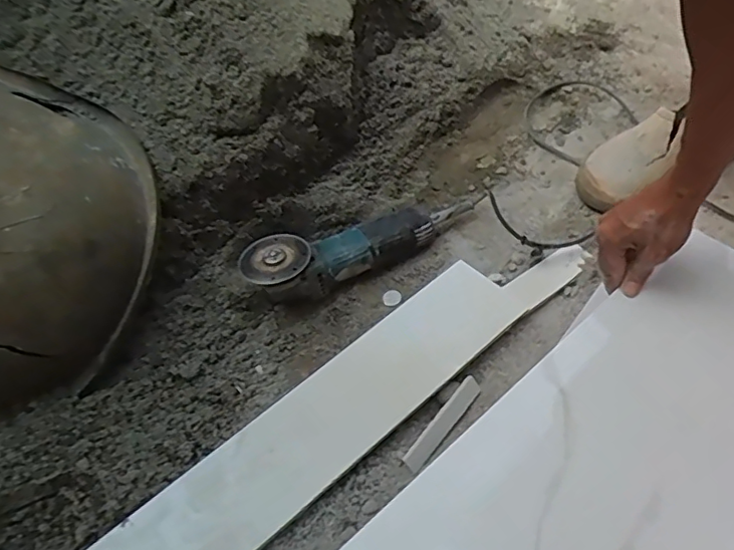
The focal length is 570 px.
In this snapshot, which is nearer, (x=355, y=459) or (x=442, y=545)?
(x=442, y=545)

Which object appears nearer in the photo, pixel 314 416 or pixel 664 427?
pixel 664 427

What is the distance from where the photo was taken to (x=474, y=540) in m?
0.47

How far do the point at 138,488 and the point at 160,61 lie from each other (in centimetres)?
49.3

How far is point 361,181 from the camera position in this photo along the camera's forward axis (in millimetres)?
871

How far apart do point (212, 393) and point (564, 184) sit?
1.891 feet

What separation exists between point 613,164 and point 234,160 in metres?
0.51

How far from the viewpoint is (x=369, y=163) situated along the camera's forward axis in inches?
34.86

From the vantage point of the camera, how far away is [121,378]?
2.280 ft

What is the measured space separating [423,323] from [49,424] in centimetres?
43.0

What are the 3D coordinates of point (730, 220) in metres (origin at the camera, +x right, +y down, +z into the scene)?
(0.497, -0.075, 0.757)

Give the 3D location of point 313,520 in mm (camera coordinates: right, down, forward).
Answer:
(-53, 247, 573)

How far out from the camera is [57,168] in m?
0.61

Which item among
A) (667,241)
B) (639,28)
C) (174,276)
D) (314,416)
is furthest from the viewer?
(639,28)

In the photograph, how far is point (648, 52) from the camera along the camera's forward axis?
3.308 ft

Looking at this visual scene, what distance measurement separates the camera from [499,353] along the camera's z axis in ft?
2.25

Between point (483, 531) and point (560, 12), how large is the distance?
1.04 meters

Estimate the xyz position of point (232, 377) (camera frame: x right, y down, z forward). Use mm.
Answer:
(-164, 126, 700)

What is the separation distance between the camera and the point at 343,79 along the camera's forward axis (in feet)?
2.73

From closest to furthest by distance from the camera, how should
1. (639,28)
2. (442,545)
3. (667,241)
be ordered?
(442,545)
(667,241)
(639,28)

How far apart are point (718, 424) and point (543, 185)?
441 millimetres

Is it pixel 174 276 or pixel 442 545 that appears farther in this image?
pixel 174 276

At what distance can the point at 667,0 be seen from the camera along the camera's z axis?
3.594ft
